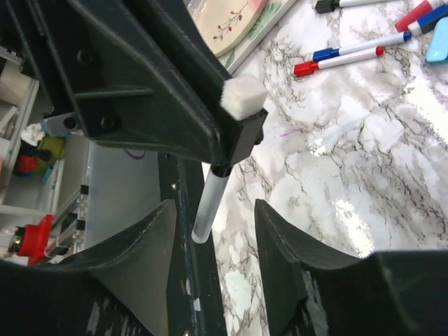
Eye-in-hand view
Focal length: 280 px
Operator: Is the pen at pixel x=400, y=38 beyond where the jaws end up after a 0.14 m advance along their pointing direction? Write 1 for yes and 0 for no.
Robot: 1
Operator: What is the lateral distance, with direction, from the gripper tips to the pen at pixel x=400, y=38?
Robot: Right by 0.183 m.
